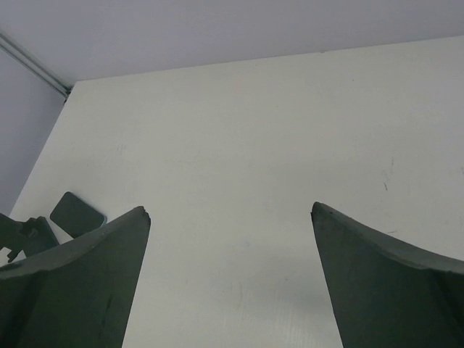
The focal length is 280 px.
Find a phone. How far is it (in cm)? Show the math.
Position in the image: (77, 217)
Edge pixels: (67, 232), (87, 204)
Size in the image = sqrt((87 - 67)^2 + (232 - 204)^2) = 34 px
Physical size ≈ 6.9 cm
Distance = focal length * physical size / size in the image = 280 * 6.9 / 34 = 56.8 cm
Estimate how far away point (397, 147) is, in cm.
43.3
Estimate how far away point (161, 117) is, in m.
0.64
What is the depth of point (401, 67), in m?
0.49
